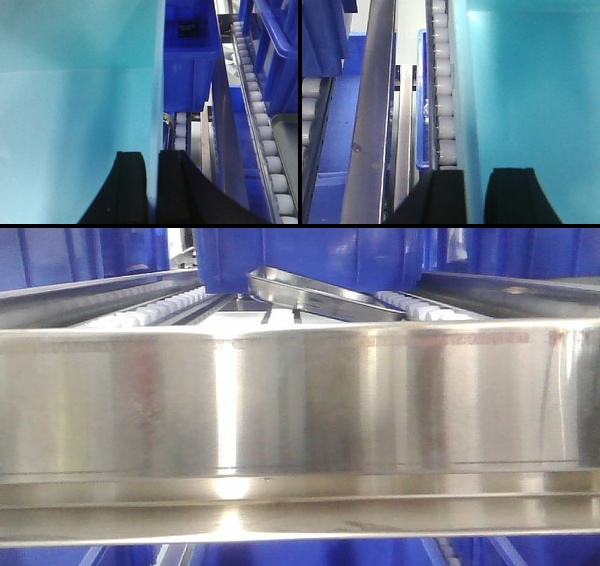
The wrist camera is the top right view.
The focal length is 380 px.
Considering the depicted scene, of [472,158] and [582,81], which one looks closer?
[472,158]

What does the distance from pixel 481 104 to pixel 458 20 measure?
9.7 cm

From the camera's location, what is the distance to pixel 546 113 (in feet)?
0.661

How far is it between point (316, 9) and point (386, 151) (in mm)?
178

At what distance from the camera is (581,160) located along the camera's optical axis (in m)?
0.200

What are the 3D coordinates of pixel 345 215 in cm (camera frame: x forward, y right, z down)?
(39.0, -10.3, 10.1)

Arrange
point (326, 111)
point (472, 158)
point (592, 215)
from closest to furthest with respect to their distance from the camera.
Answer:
point (472, 158) < point (592, 215) < point (326, 111)

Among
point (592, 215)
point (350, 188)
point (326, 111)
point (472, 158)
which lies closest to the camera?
point (472, 158)

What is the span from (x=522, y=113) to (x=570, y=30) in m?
0.057

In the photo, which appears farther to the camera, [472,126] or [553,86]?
[553,86]

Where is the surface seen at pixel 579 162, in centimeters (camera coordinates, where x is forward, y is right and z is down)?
(20.0, 6.8, 2.7)

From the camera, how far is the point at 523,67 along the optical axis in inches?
8.13

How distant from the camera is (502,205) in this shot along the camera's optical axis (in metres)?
0.092

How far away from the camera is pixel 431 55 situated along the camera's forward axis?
21.95 inches

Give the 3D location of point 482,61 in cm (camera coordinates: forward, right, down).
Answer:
(21.4, 1.8, -2.9)

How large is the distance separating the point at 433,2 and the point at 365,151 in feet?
1.012

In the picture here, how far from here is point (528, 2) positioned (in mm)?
211

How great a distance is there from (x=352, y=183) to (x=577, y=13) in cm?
28.9

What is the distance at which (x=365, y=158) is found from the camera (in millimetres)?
419

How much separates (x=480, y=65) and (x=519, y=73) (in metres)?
0.023

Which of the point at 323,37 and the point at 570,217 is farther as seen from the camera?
the point at 323,37

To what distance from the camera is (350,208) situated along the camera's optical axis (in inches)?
15.47

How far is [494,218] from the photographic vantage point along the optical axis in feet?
0.288
